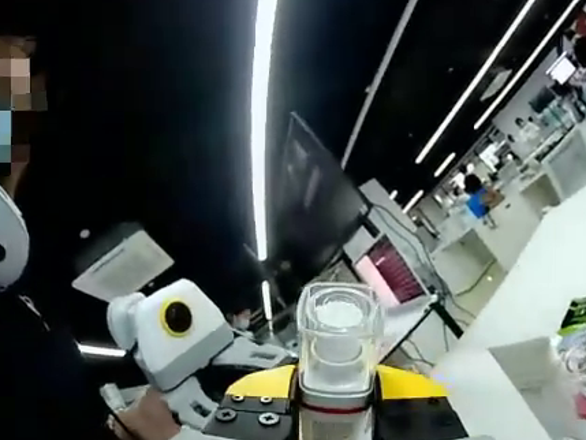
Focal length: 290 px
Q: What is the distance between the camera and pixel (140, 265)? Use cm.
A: 271.3 cm
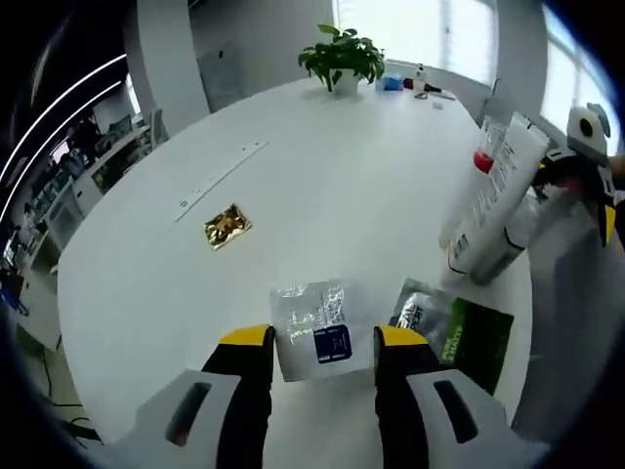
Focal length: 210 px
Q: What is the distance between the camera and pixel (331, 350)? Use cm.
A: 11.2 cm
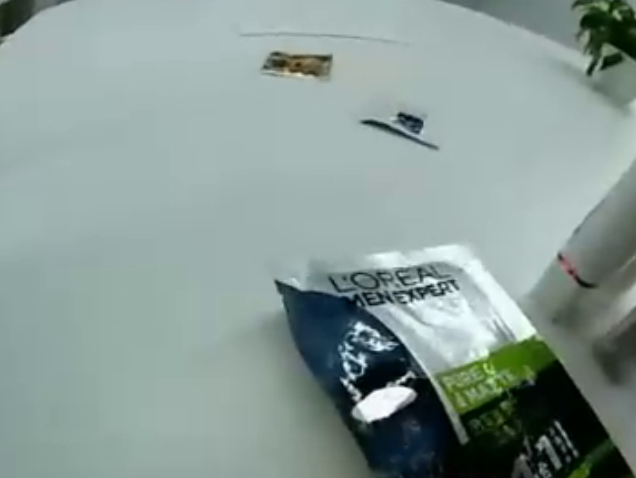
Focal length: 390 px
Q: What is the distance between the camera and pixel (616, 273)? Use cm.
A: 14.3 cm
